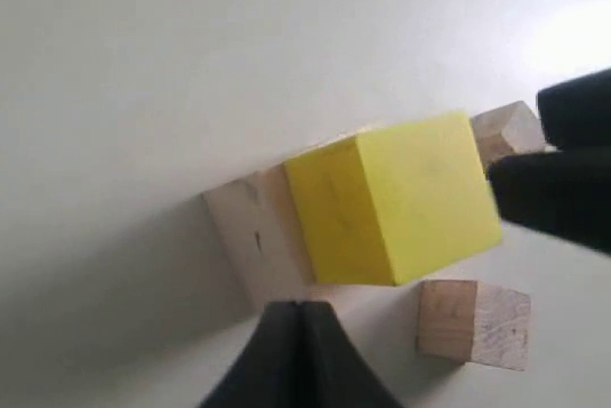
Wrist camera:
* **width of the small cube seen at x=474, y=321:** 0.048 m
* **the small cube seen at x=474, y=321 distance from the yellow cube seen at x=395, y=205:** 0.165 m
